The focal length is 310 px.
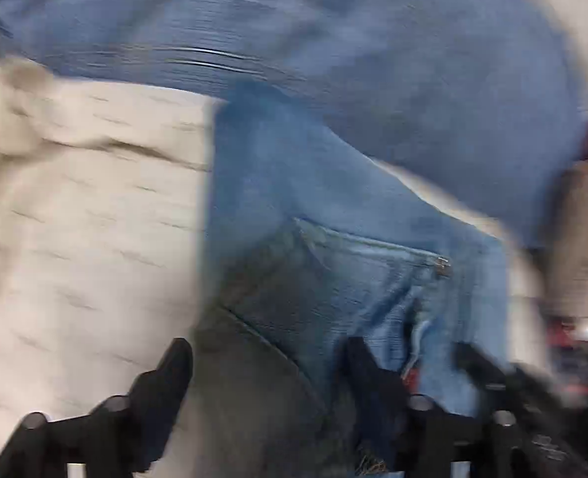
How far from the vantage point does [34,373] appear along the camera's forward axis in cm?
12.6

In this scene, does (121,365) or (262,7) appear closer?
(121,365)

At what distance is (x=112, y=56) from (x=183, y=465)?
0.368 metres

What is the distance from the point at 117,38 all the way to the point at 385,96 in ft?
0.987

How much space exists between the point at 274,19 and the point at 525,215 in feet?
1.600

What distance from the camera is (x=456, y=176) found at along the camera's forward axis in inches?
15.17

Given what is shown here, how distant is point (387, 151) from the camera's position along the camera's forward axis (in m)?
0.359

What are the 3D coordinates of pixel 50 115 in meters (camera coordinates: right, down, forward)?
(-0.245, -0.136, 0.222)

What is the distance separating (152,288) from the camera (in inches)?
7.78

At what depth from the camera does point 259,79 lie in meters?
0.292

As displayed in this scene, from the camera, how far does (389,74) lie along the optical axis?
0.305 m

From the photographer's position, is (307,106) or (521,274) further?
(521,274)

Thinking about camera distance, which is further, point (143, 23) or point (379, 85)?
point (379, 85)

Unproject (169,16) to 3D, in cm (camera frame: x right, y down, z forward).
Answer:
(-11.8, -23.1, 23.1)

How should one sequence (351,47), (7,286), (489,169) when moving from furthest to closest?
(489,169), (351,47), (7,286)

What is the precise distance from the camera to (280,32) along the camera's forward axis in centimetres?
26.5

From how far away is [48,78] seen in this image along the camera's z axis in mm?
220

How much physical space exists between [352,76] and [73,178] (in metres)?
0.300

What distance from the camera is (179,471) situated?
13.4cm

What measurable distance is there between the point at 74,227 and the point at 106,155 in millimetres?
82

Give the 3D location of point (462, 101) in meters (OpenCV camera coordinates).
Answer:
(0.220, -0.182, 0.325)

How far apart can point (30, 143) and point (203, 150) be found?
0.596 ft

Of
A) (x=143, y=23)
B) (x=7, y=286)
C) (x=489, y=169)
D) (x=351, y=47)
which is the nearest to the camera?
(x=7, y=286)
